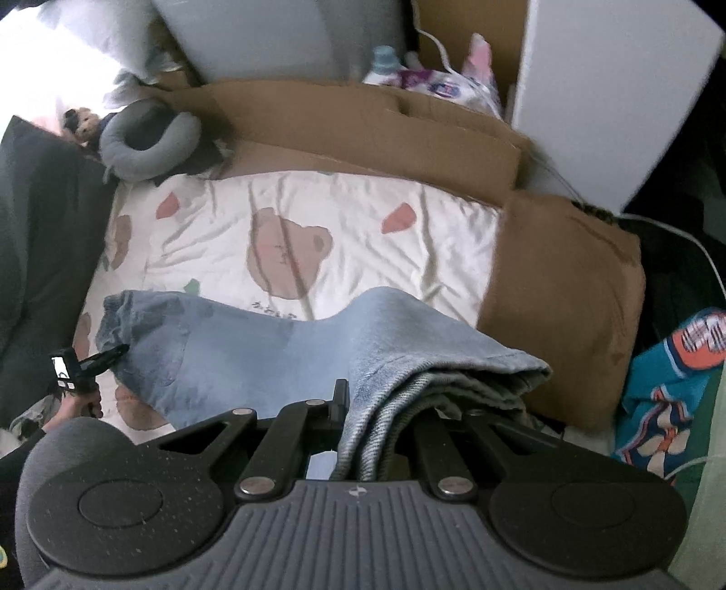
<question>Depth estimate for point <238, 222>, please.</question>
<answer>Roughly 0.689 meters from the viewpoint.</answer>
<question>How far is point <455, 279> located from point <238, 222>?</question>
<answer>Straight line: 0.471 meters.</answer>
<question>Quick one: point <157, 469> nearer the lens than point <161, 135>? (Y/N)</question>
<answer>Y.</answer>
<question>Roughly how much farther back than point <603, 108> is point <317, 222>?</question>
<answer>Point <317, 222> sits 0.355 meters further back.</answer>
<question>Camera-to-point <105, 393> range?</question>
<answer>Depth: 0.618 meters.</answer>
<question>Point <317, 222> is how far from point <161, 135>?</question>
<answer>roughly 0.533 meters</answer>
